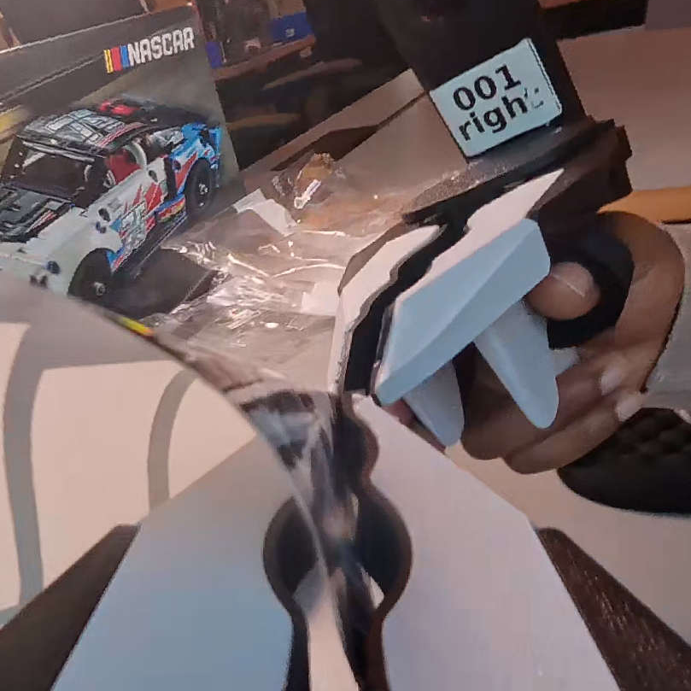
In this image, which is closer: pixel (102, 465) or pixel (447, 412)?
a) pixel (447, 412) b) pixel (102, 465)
b
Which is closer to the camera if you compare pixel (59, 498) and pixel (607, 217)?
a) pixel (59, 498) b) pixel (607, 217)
a
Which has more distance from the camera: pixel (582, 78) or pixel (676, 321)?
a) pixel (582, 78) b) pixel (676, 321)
a
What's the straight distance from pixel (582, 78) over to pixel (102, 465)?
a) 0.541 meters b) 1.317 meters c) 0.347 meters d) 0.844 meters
b
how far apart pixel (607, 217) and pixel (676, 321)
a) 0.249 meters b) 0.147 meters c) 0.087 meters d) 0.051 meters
d
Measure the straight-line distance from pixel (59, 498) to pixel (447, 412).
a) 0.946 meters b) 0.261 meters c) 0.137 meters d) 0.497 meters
c
